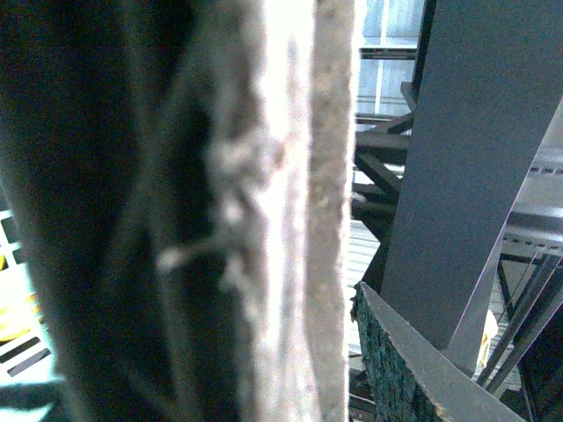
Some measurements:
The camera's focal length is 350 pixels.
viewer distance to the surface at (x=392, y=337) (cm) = 7.6
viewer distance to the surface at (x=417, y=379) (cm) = 6.5
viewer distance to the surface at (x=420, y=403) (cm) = 6.4
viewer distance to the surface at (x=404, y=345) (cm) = 7.4
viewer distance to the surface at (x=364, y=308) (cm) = 9.2
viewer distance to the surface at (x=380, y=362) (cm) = 8.3
